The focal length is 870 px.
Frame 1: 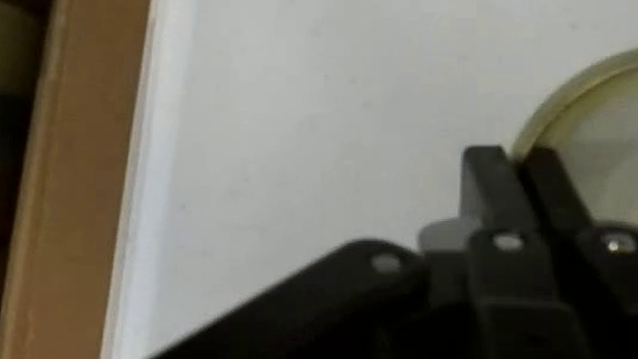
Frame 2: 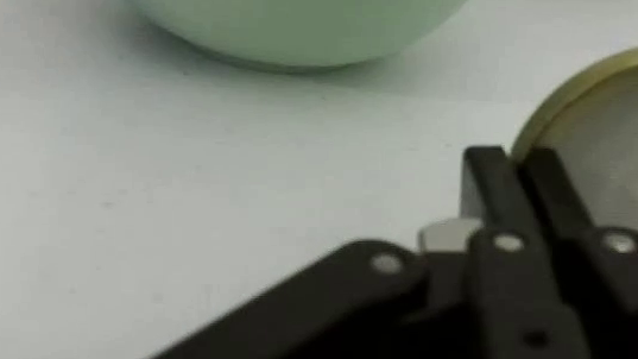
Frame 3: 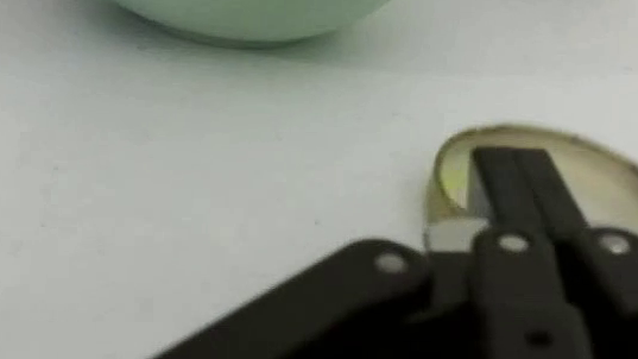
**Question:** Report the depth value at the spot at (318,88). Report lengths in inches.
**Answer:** Roughly 10.3 in

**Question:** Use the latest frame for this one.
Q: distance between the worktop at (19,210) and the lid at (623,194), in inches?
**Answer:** Roughly 5.6 in

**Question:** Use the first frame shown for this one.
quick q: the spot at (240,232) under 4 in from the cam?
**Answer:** No

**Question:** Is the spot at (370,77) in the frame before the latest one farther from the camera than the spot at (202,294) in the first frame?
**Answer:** Yes

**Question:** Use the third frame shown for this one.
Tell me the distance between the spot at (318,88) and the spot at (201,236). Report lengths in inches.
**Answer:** Roughly 3.3 in

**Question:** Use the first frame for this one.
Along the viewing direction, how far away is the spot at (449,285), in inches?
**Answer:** Roughly 4.9 in

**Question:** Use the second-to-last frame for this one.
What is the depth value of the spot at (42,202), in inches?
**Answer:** Roughly 7.6 in

